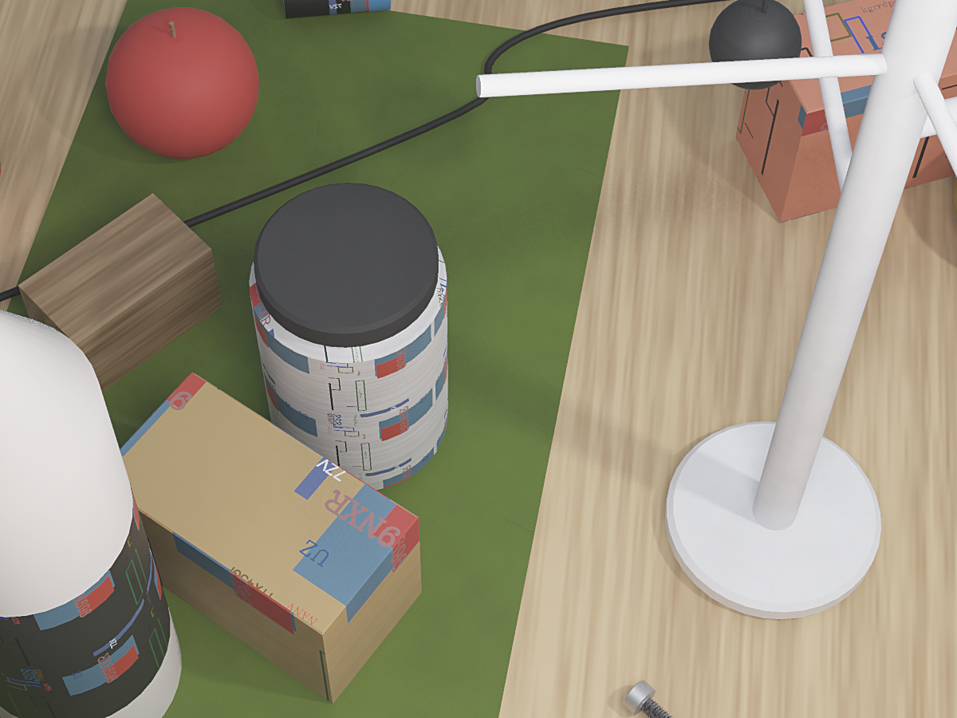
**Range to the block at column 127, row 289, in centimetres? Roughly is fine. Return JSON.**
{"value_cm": 93}

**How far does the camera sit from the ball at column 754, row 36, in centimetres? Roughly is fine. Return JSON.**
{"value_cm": 79}

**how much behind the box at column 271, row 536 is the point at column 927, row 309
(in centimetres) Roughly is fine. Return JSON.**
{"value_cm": 16}

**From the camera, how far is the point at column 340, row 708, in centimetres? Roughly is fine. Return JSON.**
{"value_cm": 87}

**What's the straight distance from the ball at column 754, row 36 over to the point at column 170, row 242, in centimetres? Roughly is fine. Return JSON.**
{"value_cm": 32}

